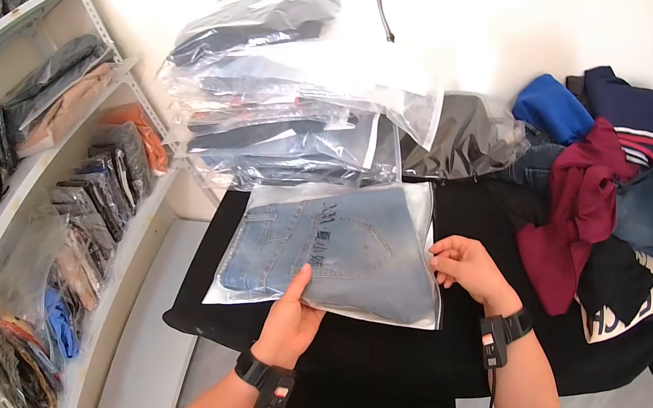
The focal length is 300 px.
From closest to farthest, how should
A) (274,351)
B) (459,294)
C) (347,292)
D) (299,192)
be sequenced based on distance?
1. (274,351)
2. (347,292)
3. (459,294)
4. (299,192)

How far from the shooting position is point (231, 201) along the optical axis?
61.5 centimetres

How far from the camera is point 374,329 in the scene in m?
0.464

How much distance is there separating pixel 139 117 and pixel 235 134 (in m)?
0.617

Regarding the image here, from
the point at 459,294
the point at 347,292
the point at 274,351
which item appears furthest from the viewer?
the point at 459,294

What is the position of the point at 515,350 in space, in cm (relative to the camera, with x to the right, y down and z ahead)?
(24.8, 19.2, 30.2)

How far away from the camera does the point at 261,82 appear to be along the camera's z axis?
43.2cm

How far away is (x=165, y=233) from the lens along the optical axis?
143.5 cm

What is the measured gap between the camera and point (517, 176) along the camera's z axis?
0.460 meters

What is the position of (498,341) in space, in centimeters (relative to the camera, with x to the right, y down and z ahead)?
(21.1, 16.9, 29.8)

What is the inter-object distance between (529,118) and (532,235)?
28.9 cm

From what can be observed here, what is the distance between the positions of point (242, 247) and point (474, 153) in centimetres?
45.2

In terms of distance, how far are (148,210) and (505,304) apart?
0.997 metres

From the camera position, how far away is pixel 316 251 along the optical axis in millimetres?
454

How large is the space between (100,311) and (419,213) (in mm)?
871

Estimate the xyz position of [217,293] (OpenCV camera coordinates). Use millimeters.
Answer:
(-169, 143, 440)

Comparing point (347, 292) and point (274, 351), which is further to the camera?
point (347, 292)

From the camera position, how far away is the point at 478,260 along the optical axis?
0.383 m

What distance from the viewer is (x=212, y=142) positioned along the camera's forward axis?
53.6 cm

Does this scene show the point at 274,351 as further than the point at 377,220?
No

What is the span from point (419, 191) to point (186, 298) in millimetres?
471

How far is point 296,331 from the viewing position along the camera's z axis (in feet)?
1.187

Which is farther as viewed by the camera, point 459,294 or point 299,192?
point 299,192
